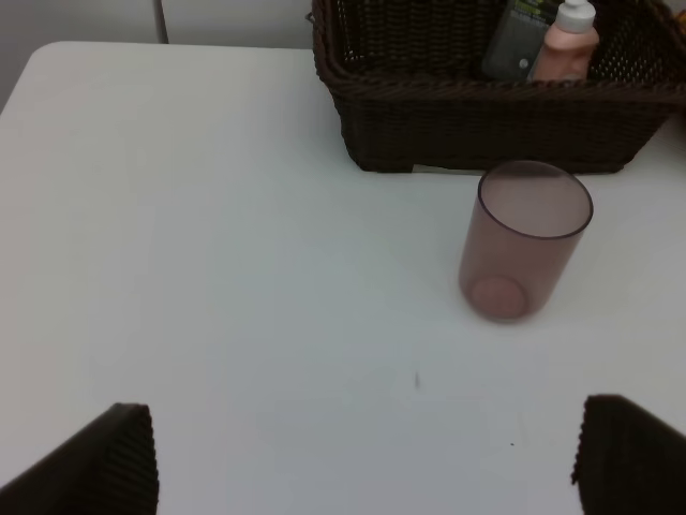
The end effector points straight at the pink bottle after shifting 16.6 centimeters right and 3.3 centimeters up.
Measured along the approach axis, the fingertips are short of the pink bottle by 41.5 centimeters.
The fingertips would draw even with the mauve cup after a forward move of 30.0 centimeters.
